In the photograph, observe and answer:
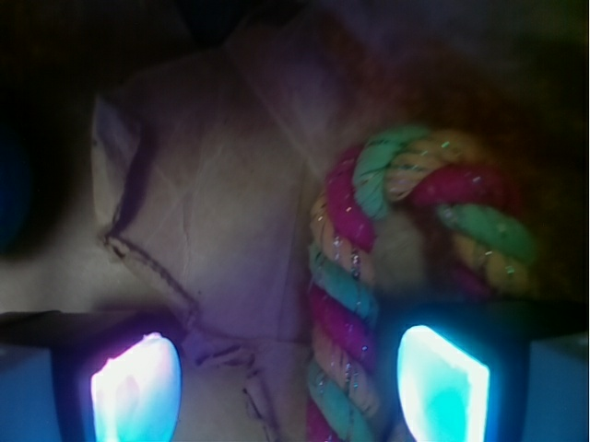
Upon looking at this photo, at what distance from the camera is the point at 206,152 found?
0.261 feet

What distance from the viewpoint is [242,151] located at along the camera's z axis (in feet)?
0.27

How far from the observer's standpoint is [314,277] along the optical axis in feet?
0.27

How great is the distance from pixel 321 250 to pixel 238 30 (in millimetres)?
62

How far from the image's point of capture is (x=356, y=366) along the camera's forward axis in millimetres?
74

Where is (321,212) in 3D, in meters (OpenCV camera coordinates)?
(0.011, -0.004, 0.082)

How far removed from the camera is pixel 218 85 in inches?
3.15

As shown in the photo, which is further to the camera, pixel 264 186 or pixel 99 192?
pixel 264 186

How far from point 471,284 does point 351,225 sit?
0.03 metres

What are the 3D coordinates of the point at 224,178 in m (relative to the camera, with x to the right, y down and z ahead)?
(-0.015, -0.013, 0.081)

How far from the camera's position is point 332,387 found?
0.246 feet

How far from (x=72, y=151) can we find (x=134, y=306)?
0.142 ft

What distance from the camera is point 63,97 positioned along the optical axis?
2.93 inches

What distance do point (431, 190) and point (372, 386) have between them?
0.163 feet

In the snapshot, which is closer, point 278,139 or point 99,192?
point 99,192

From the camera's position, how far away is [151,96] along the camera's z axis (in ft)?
0.24

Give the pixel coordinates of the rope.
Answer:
(346, 314)
